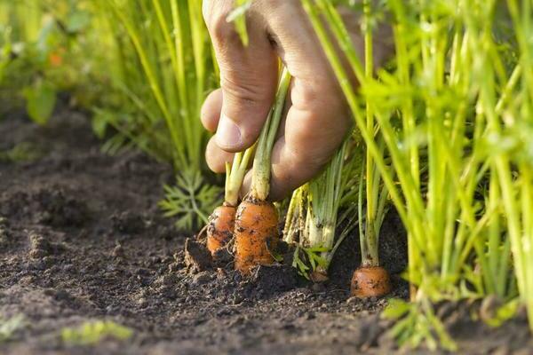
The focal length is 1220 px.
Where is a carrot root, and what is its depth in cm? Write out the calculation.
Position in the image: (255, 234)
Edges: (248, 273), (259, 201)
Size in the image = √((259 − 248)² + (273 − 201)²) = 73 px
Real size ≈ 3.5 cm
Distance = focal length × real size / size in the image = 1220 × 3.5 / 73 = 58.5 cm
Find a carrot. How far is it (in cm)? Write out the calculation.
Position in the image: (257, 201)
Edges: (246, 273), (285, 69)
Size in the image = √((285 − 246)² + (273 − 69)²) = 208 px
Real size ≈ 9.8 cm
Distance = focal length × real size / size in the image = 1220 × 9.8 / 208 = 57.5 cm
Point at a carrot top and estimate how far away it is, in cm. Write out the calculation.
Position in the image: (268, 143)
Edges: (255, 198), (286, 69)
Size in the image = √((286 − 255)² + (198 − 69)²) = 133 px
Real size ≈ 6.2 cm
Distance = focal length × real size / size in the image = 1220 × 6.2 / 133 = 56.9 cm
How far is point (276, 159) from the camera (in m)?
0.571
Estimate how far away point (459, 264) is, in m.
0.480
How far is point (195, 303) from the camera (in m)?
0.550
